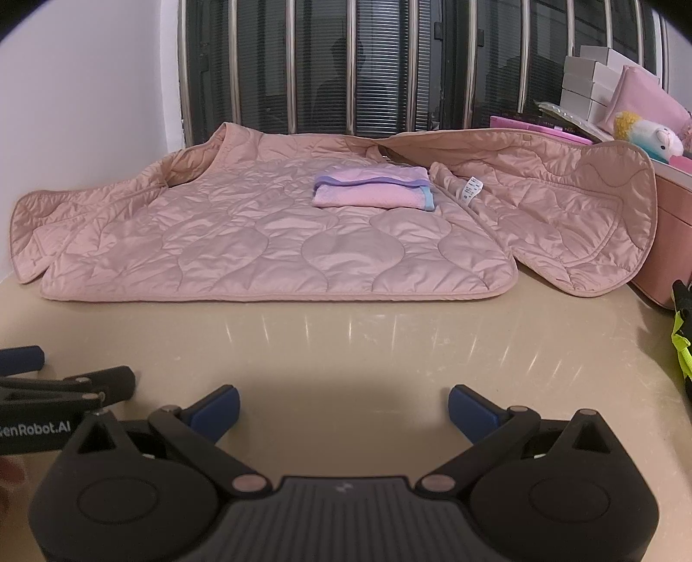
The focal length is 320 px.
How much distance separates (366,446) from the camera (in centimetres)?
13.7

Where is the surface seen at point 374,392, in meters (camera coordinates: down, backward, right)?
(0.041, -0.161, 0.015)

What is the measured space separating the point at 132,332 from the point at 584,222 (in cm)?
46.2

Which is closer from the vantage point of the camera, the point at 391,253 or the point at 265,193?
the point at 391,253

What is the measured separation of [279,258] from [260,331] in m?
0.083

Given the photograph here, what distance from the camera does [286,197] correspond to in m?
0.387

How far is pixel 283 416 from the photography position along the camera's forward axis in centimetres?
14.9

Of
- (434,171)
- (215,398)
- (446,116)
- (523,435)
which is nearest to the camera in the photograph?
(523,435)

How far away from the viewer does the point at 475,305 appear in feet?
0.718

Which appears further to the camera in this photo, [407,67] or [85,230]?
[407,67]

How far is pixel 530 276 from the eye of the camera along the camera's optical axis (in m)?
0.252

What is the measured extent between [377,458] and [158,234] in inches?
12.75

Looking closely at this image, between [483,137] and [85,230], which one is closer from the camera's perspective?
[85,230]

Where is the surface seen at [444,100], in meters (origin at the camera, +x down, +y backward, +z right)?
(-0.520, -0.637, 0.243)

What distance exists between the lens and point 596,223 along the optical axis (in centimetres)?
27.9

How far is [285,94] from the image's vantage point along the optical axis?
1.934 ft

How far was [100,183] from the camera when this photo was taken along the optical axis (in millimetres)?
504

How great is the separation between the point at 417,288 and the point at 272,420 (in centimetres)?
13.4

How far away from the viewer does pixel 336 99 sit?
1.965ft

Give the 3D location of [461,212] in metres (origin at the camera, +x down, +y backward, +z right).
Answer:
(-0.113, -0.331, 0.129)

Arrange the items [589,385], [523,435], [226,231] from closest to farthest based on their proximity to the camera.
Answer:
1. [523,435]
2. [589,385]
3. [226,231]

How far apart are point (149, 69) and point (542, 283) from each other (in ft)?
3.141

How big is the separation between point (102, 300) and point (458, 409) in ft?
0.913
